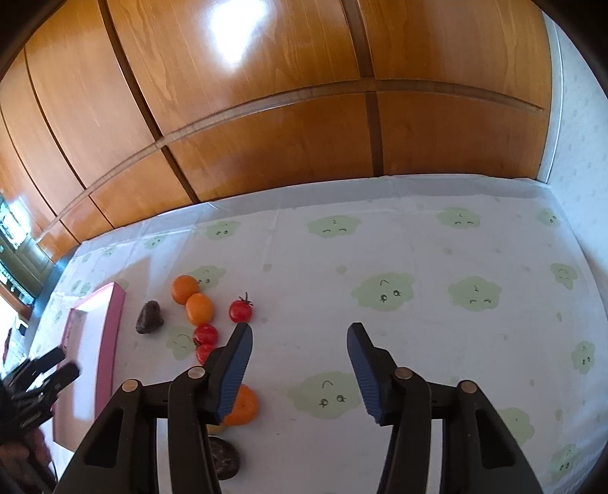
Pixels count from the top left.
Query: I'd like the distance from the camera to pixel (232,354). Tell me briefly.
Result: Maybe 8.9 cm.
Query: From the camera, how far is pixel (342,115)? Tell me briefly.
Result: Close to 30.4 cm.
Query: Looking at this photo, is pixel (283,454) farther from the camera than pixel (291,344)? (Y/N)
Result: N
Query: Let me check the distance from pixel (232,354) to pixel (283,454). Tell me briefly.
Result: Straight line: 14.5 cm.
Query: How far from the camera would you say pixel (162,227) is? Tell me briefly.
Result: Looks like 43.5 cm.
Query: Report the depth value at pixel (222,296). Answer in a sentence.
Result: Pixel (222,296) sits about 28.3 cm away.
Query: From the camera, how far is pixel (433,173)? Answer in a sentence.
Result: It's roughly 33.4 cm from the lens.
